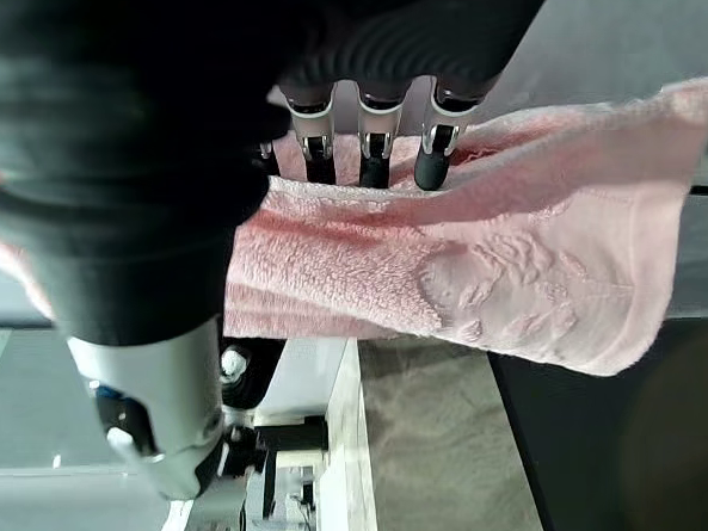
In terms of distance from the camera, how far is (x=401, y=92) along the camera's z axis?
13.4 centimetres

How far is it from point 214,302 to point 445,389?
342 mm

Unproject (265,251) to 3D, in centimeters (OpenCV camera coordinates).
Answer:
(-3.6, -0.6, 15.3)

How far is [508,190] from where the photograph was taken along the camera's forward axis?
179mm

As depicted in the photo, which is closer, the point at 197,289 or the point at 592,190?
the point at 197,289

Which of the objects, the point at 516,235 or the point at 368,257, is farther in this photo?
the point at 516,235

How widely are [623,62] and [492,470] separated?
31.5 cm

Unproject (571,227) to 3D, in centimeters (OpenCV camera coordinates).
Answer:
(10.5, -1.8, 18.8)

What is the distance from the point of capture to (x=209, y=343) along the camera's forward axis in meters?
0.08

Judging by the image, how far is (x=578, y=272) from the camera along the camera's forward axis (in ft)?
0.62

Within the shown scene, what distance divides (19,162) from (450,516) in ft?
1.18

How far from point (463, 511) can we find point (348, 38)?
1.159 ft

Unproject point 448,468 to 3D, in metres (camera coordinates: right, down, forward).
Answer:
(0.082, 0.178, 0.327)

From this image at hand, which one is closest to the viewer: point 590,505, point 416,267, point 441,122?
point 441,122

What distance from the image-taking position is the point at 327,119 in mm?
148

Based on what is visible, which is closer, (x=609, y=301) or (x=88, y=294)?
(x=88, y=294)

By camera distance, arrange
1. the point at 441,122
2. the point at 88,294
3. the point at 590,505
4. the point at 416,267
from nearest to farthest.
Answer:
the point at 88,294
the point at 441,122
the point at 416,267
the point at 590,505

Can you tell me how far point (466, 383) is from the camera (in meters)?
0.38

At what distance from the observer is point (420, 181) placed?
170 millimetres

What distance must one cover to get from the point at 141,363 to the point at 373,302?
0.347ft

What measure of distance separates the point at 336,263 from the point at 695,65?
212mm

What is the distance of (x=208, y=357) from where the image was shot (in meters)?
0.08

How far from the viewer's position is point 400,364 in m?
0.38
